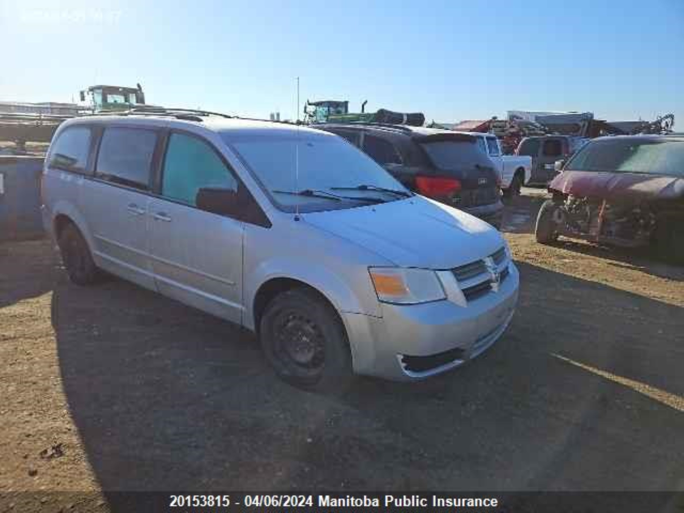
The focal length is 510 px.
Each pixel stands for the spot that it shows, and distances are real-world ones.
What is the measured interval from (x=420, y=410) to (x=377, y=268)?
3.28ft

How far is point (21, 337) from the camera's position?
4.18m

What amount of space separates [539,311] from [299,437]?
317cm

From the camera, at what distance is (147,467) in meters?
2.65

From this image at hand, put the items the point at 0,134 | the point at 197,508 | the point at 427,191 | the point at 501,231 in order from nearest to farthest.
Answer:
1. the point at 197,508
2. the point at 427,191
3. the point at 501,231
4. the point at 0,134

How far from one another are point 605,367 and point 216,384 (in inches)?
115

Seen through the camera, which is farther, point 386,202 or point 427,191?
point 427,191

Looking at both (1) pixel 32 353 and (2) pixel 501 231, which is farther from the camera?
(2) pixel 501 231

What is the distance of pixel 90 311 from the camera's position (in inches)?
186

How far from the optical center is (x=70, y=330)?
4.30 m

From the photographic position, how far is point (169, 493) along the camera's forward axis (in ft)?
8.13

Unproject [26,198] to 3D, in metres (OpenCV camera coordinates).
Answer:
(-4.71, -0.87, 7.66)

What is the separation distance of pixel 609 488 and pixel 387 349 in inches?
52.1

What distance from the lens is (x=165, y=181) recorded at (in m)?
4.04

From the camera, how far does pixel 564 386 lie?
363cm

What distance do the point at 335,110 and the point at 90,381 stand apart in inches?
1088

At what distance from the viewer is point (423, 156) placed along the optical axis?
20.3 feet

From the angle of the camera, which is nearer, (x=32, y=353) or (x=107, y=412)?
(x=107, y=412)

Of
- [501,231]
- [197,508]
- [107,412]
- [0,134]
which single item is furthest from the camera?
[0,134]

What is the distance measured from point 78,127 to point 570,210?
264 inches

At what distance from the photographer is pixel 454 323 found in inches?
119

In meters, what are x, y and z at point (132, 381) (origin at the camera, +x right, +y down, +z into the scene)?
(-1.43, 0.85, 3.51)

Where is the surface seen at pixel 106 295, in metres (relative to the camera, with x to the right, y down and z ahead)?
(-2.35, 0.39, 5.12)
